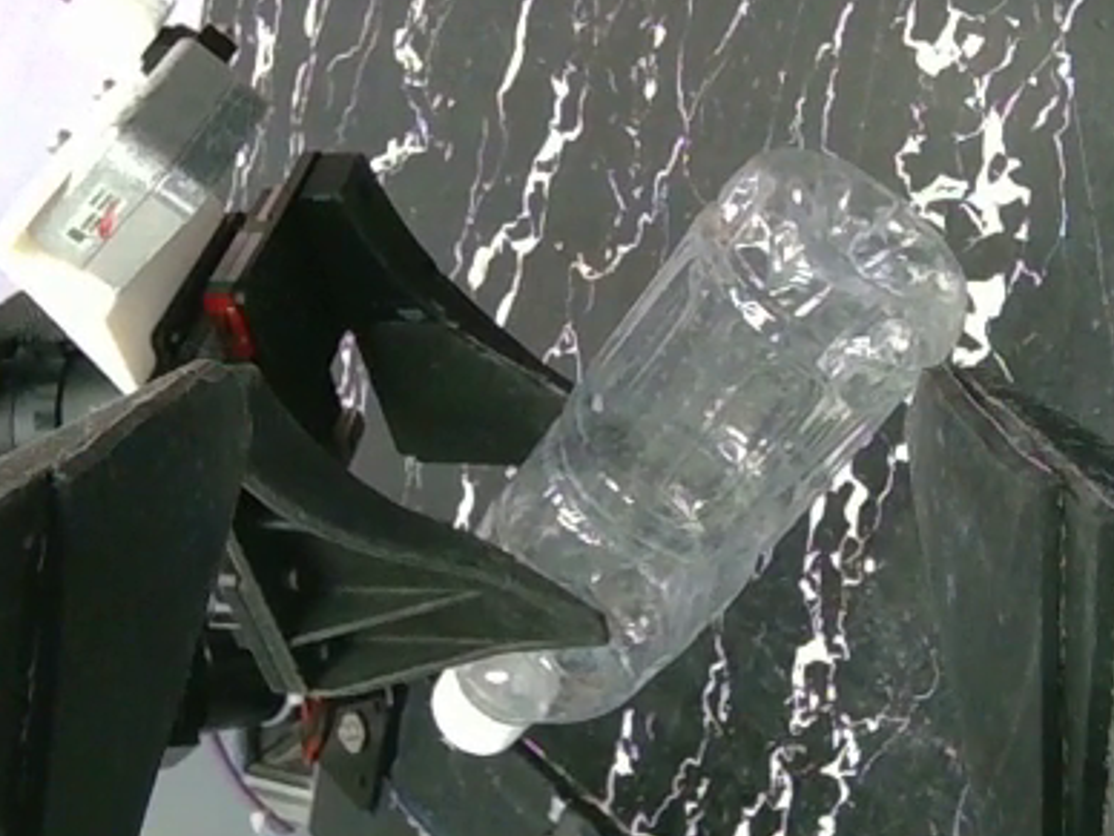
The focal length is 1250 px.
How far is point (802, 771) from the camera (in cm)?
42.7
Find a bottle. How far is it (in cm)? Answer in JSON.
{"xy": [779, 337], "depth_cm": 26.9}
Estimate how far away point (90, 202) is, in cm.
24.5
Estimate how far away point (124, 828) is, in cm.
11.5
